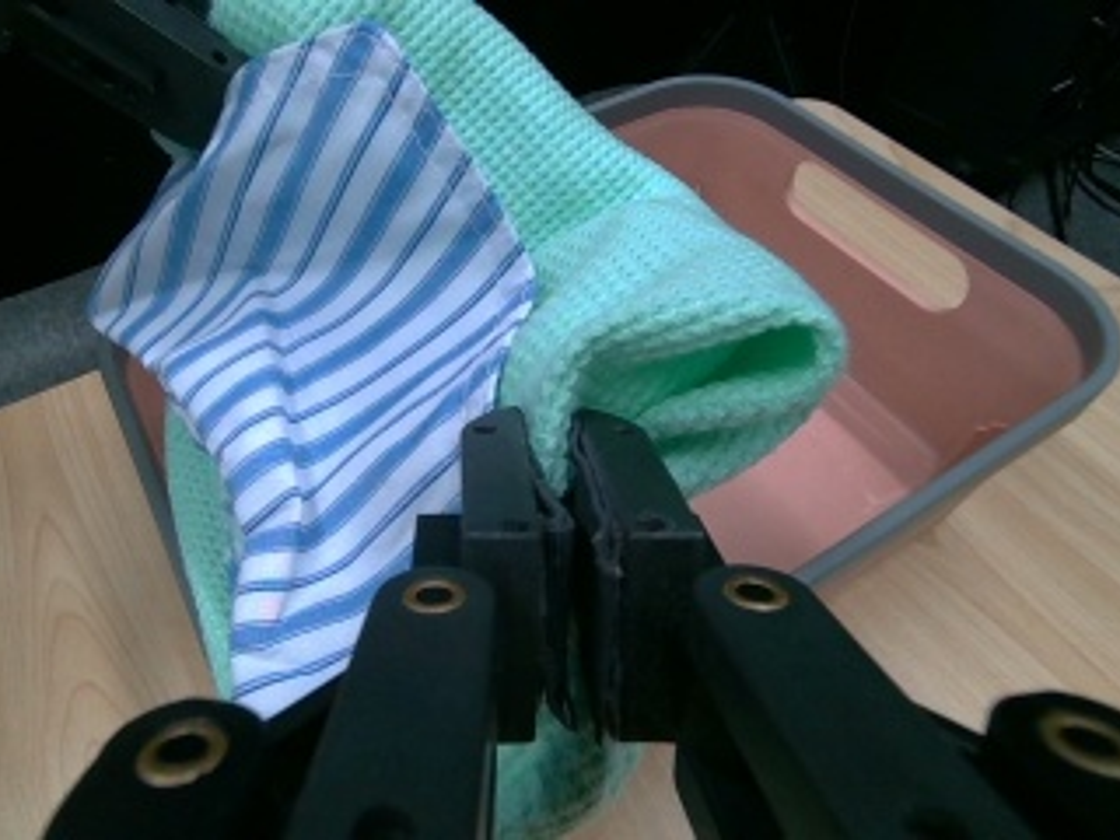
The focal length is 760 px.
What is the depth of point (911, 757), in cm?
4.9
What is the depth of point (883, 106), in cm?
134.2
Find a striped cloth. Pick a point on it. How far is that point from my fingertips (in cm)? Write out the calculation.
Where the fingertips would meet: at (541, 463), depth: about 11.2 cm
Striped cloth: at (316, 292), depth: about 14.2 cm
Forward = object depth - fingertip depth = 14.2 - 11.2 = 3.0 cm
Right of the fingertips: about -4.0 cm
Down from the fingertips: about -3.0 cm
Straight-line distance = sqrt(forward^2 + right^2 + down^2) = sqrt(3.0^2 + (-4.0)^2 + (-3.0)^2) = 5.8 cm
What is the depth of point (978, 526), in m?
0.281
